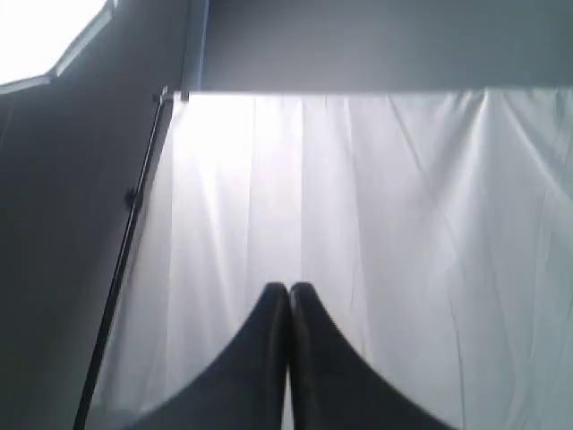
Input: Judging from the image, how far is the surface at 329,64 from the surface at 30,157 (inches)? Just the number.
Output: 41.2
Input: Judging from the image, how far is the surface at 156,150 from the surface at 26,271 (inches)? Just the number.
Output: 15.7
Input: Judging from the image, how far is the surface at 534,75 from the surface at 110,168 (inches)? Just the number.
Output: 54.5
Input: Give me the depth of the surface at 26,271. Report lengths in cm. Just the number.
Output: 95.3
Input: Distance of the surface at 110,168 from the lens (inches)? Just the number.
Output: 50.7
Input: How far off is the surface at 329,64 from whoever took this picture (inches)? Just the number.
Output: 63.7
